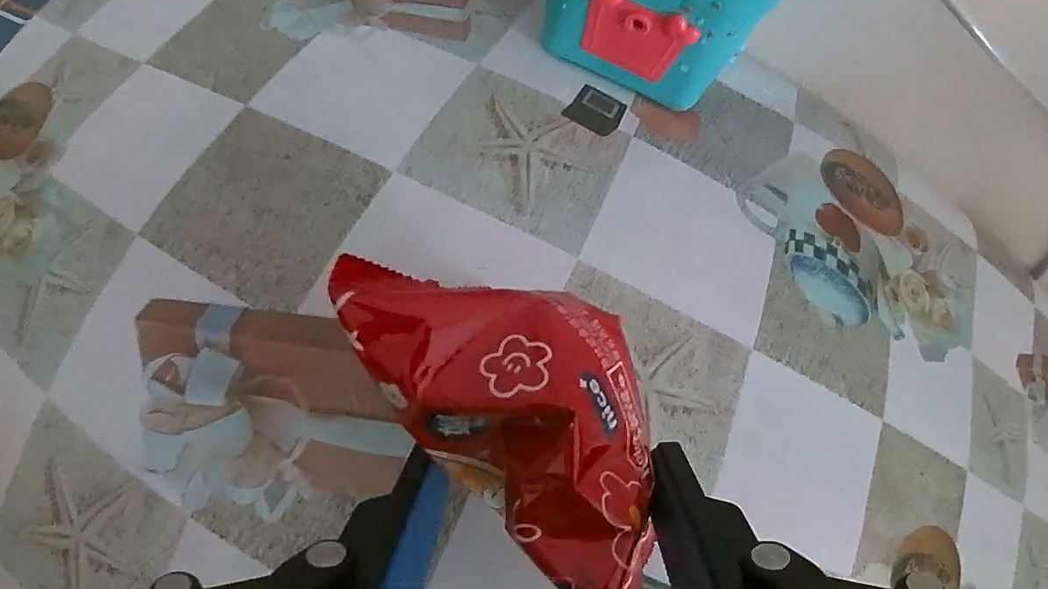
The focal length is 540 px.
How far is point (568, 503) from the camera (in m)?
0.085
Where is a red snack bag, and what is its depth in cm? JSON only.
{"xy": [514, 388], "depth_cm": 9.1}
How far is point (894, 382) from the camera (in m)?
0.180
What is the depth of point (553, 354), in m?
0.095
